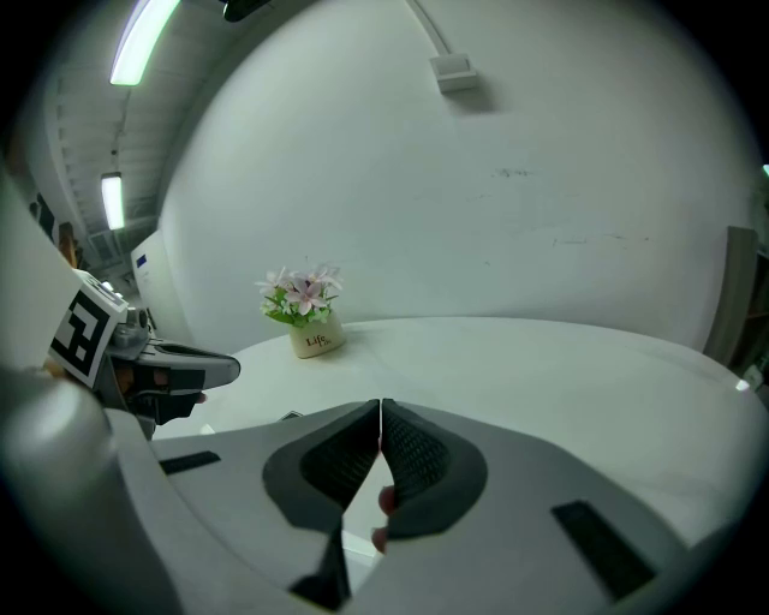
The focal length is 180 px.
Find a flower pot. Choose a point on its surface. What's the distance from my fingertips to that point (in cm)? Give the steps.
Where the fingertips would meet: at (374, 396), depth ≈ 10.7 cm
Flower pot: at (316, 338), depth ≈ 36.6 cm
Forward = object depth - fingertip depth = 36.6 - 10.7 = 25.9 cm
Right of the fingertips ≈ -13.8 cm
Down from the fingertips ≈ 0.3 cm
Distance = √(forward² + right² + down²) = √(25.9² + (-13.8)² + 0.3²) = 29.3 cm
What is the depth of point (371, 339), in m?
0.409
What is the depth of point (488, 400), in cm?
19.4
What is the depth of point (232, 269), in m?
0.731
